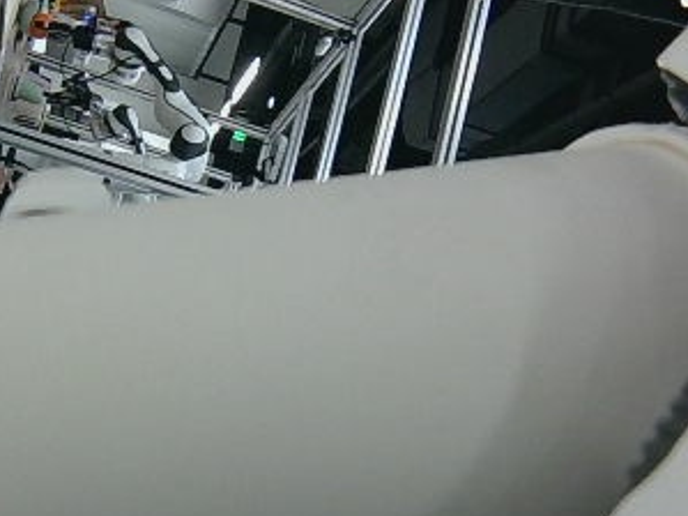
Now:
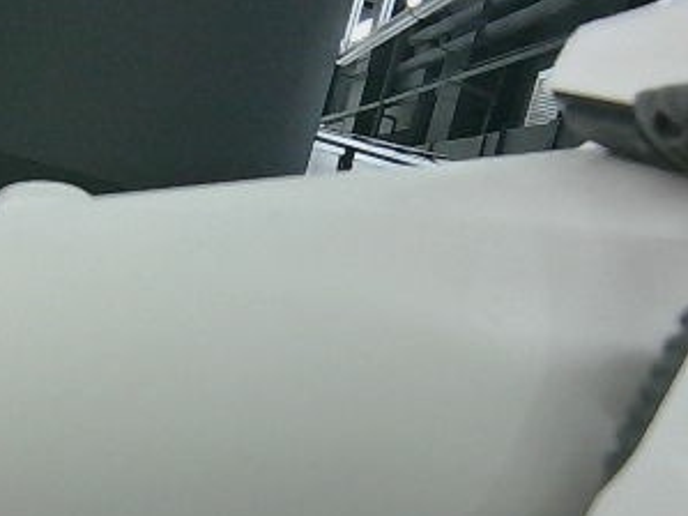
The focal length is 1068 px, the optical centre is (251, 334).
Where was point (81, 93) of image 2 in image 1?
out of view
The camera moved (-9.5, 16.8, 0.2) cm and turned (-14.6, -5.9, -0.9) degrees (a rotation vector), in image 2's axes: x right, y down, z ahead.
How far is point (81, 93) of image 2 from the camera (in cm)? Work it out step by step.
Same point in image 1: out of view, so can't triangulate
Depth by eye ≈ 60.8 cm
